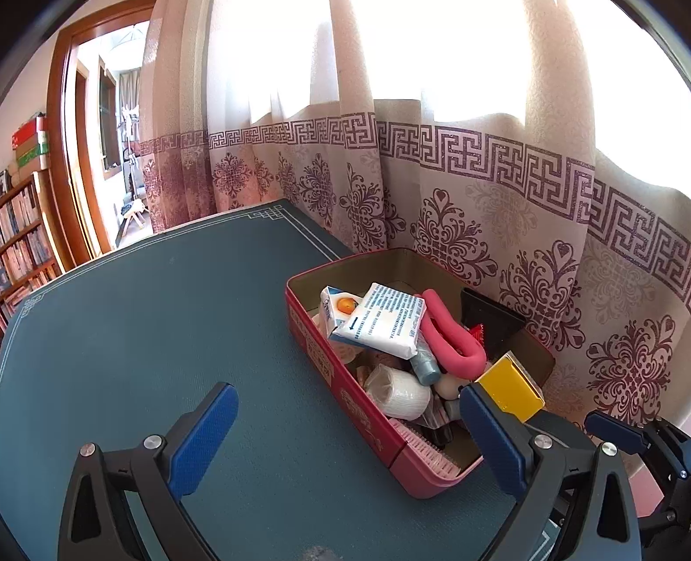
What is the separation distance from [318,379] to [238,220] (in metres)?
0.44

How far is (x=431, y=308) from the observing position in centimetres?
24.0

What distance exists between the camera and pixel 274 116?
499 mm

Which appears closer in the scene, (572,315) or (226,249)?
(572,315)

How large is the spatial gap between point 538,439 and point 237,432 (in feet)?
0.73

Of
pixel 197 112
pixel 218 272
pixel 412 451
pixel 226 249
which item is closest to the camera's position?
pixel 412 451

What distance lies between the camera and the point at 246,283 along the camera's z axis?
1.215 feet

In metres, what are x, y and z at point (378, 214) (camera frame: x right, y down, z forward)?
(0.044, -0.090, 0.360)

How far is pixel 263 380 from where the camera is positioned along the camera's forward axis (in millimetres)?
243

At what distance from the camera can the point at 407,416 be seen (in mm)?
181

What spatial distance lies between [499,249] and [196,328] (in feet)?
1.19

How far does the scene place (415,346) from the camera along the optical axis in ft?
0.59

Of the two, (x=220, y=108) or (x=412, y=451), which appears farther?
(x=220, y=108)

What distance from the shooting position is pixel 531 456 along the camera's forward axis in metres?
0.05

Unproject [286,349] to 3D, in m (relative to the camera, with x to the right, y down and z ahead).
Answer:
(-0.063, 0.073, 0.278)

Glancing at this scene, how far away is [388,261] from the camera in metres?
0.36

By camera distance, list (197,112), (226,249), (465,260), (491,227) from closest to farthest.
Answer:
(491,227) < (465,260) < (226,249) < (197,112)

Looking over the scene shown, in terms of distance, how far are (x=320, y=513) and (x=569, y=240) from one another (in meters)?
0.29

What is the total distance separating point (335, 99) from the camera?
14.45 inches

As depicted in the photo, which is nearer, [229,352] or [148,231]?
[229,352]

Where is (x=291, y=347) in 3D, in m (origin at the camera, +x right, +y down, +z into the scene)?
(-0.059, 0.071, 0.281)

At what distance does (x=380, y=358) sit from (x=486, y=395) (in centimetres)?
12.1

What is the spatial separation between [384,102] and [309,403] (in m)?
0.37
